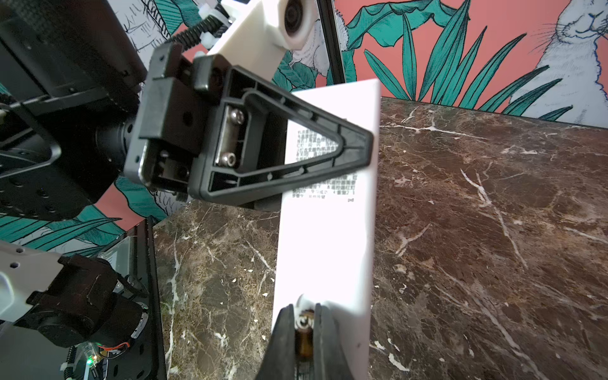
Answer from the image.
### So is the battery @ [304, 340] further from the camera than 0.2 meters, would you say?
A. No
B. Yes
A

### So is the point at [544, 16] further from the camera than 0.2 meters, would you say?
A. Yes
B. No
A

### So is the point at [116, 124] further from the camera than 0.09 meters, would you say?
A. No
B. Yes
B

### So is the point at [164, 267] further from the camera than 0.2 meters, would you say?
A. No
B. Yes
B

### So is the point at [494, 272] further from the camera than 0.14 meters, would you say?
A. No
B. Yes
B

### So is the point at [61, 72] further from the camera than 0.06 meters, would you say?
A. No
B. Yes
B

